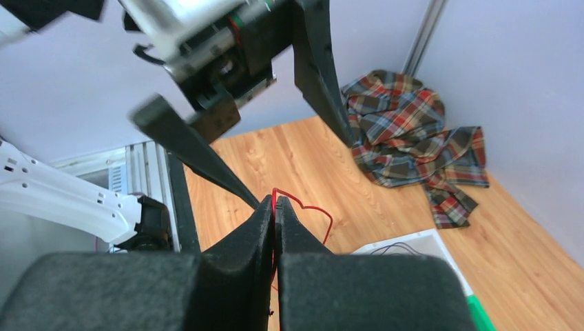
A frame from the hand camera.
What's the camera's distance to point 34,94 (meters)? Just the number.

0.569

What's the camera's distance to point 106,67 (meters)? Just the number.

0.578

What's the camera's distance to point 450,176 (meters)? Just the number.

0.704

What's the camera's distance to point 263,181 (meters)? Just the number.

0.692

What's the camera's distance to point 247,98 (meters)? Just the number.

0.247

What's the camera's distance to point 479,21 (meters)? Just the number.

0.655

